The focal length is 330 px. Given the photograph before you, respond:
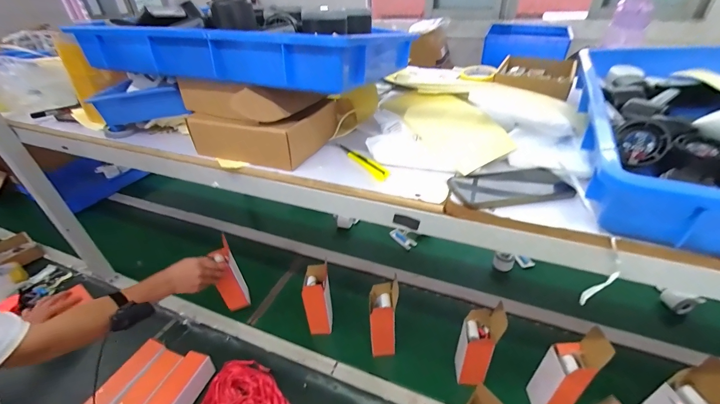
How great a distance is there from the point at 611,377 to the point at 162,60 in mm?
1205

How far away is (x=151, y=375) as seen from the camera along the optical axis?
75.4 cm

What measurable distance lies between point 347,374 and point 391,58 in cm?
73.1

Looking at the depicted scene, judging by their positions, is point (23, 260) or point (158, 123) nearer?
point (158, 123)

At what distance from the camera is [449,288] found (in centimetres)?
105.0

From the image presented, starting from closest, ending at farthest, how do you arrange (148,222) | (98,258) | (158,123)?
(158,123), (98,258), (148,222)

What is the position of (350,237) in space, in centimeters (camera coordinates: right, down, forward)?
(-3.8, 14.0, 130.9)

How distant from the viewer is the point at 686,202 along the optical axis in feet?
1.030

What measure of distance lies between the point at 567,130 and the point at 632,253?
8.41 inches

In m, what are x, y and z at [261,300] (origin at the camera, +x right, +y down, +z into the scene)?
(-0.326, 0.328, 1.083)

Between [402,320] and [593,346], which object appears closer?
[593,346]

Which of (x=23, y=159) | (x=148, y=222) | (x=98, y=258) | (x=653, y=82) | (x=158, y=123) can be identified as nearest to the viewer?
(x=653, y=82)

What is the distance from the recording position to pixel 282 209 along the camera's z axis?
4.651 feet

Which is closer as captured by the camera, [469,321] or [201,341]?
[469,321]

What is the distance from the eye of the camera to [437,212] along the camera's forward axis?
1.496 ft

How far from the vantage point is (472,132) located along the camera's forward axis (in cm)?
52.9

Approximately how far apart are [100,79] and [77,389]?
2.526ft

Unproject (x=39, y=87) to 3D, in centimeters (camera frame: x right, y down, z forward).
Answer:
(-81.9, -29.4, 83.6)

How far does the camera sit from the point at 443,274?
1.198m

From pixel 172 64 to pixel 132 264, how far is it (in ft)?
2.904

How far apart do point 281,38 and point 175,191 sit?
1.396m

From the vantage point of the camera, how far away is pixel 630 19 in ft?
2.141

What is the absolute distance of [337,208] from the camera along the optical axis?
21.02 inches
